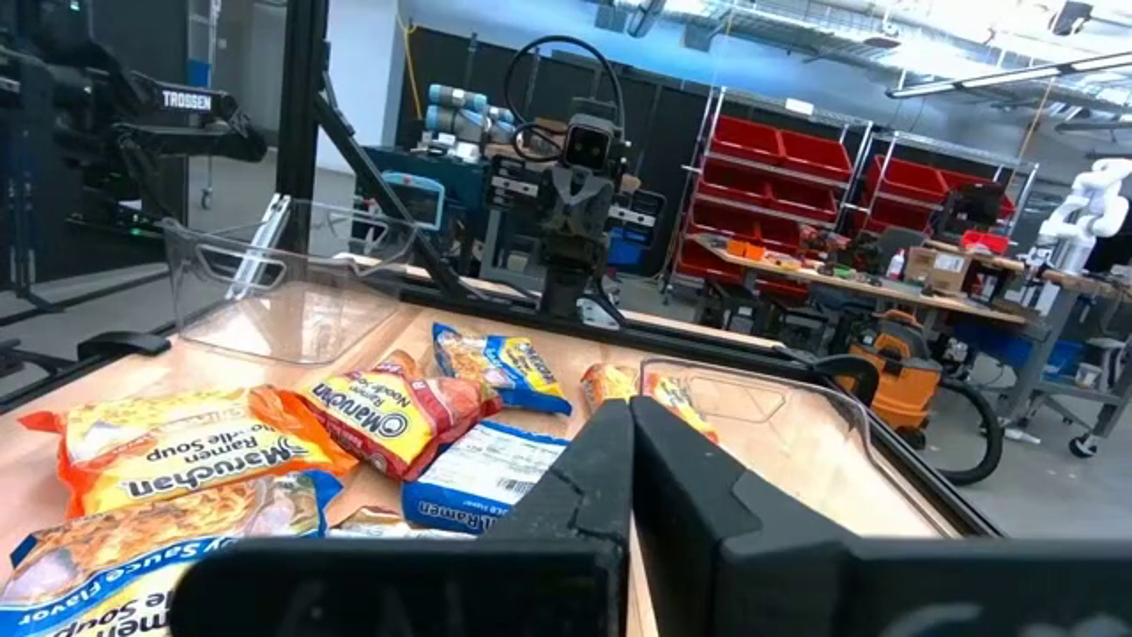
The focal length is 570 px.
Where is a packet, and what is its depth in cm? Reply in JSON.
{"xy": [497, 361], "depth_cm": 54.6}
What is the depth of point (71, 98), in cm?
63.7
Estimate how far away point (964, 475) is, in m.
2.613
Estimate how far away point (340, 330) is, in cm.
53.6
